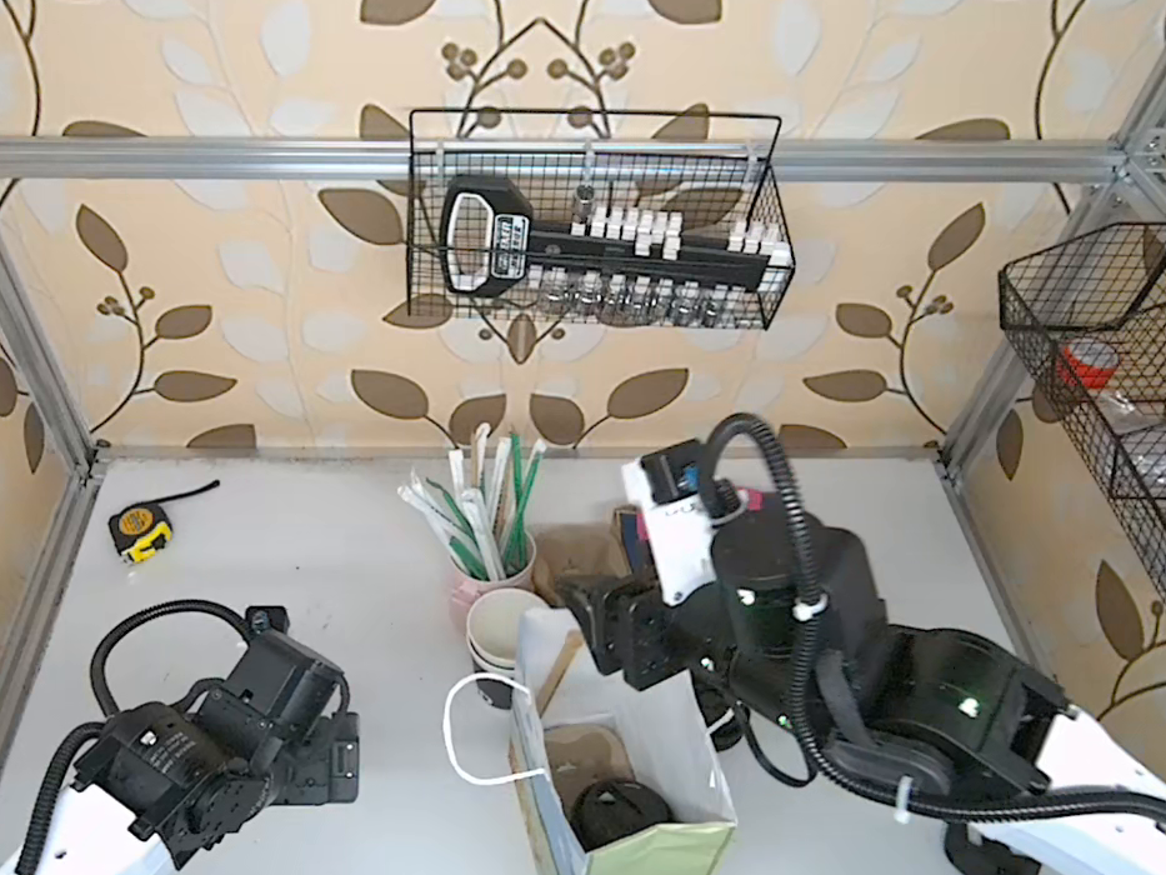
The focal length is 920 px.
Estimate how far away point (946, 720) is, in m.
0.426
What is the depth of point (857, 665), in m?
0.449
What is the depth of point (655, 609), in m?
0.550
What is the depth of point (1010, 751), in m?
0.421
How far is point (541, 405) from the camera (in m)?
1.207
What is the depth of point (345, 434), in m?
1.236
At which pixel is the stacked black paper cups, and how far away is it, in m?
(491, 640), 0.898 m
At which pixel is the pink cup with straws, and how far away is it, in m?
(475, 515), 0.884 m
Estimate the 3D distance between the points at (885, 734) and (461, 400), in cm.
84.2
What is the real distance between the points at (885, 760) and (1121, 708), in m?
0.731
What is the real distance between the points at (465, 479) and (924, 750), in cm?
61.2
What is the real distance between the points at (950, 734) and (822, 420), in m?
0.874
